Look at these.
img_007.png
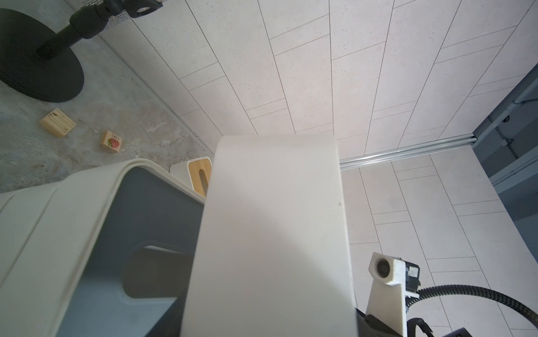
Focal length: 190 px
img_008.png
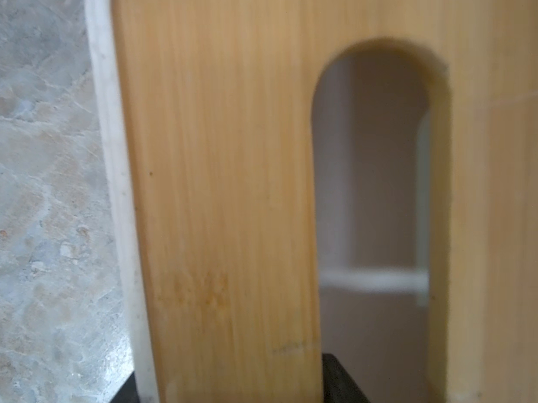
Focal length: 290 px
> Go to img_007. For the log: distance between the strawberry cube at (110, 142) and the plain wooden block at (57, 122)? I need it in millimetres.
77
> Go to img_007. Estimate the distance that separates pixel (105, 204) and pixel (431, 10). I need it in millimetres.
609
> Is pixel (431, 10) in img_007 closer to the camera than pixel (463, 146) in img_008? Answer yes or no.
No
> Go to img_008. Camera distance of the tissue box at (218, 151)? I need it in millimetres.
68
